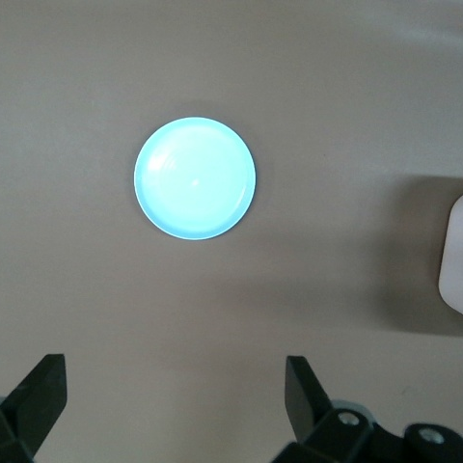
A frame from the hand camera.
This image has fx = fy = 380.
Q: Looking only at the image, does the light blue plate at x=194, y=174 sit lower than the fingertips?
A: no
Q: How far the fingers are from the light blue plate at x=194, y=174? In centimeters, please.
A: ~45 cm
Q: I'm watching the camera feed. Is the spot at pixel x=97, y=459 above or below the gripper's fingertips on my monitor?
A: below
